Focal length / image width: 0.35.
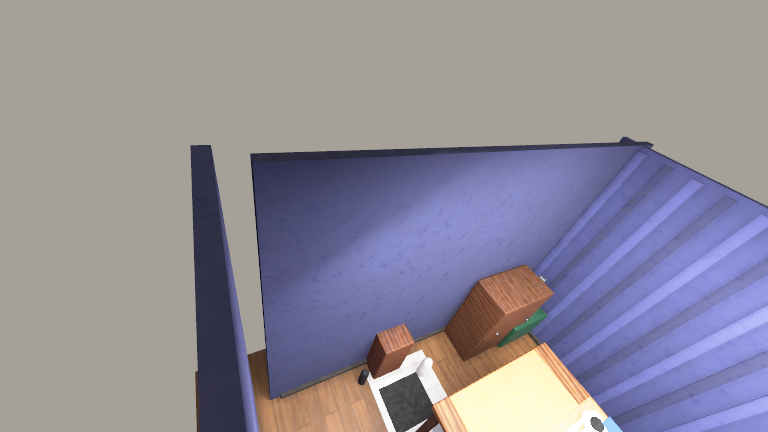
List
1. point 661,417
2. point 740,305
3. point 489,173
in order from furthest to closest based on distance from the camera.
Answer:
point 661,417
point 740,305
point 489,173

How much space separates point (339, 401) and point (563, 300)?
2.468 m

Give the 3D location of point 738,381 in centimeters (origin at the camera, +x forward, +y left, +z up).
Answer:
(203.5, -251.2, -117.3)

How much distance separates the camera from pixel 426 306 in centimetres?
257.5

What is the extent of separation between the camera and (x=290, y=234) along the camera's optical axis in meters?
1.262

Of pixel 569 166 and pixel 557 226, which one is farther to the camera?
pixel 557 226

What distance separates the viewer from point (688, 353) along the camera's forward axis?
2238 mm

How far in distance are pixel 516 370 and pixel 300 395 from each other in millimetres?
1812

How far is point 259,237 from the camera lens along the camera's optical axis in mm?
1196

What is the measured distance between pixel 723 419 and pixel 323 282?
10.172ft

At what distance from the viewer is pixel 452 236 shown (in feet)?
6.335

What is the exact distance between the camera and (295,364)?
215.9cm

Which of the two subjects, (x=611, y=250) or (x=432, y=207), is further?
(x=611, y=250)

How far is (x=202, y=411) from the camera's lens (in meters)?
0.445

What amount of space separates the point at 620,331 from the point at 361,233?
2.740 metres

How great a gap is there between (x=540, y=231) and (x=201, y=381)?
8.998 ft

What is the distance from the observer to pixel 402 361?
270.8 centimetres

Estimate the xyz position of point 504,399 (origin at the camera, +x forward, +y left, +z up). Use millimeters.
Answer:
(2087, -876, -1334)

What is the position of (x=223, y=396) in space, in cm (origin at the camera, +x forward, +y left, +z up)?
(46.5, 26.0, -29.2)

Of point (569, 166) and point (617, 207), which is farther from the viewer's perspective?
point (617, 207)

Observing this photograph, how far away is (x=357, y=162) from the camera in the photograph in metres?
1.165

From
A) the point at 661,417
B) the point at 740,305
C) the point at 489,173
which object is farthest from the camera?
the point at 661,417

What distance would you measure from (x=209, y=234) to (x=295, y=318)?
118.5 cm
